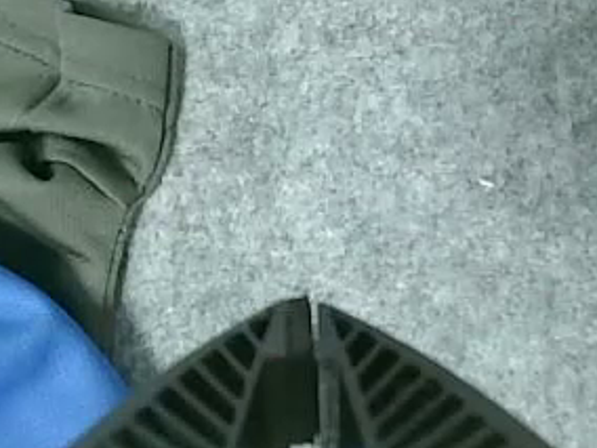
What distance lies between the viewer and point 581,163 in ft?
0.695

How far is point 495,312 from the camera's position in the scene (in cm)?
21.7

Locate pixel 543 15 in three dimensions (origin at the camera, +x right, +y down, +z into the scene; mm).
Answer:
(57, -48, 214)

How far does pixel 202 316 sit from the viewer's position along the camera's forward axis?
0.235m

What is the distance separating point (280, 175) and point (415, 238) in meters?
0.036

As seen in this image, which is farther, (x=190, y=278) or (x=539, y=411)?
(x=190, y=278)

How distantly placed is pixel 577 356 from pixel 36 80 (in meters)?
0.143

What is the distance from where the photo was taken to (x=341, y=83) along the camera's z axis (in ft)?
0.741

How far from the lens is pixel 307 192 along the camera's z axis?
8.97 inches

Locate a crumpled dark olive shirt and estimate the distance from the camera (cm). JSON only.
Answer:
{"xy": [15, 110], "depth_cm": 22.9}

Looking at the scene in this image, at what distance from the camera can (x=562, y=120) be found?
0.698 feet

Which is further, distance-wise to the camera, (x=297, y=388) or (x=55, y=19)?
(x=55, y=19)

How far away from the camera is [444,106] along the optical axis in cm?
22.0

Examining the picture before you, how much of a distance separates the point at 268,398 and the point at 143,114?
0.124 metres

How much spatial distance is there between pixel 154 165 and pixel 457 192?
73mm

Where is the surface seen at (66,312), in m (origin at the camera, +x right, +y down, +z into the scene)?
(-0.055, 0.021, 0.234)

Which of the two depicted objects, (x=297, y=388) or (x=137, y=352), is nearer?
(x=297, y=388)

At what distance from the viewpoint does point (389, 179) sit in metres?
0.223
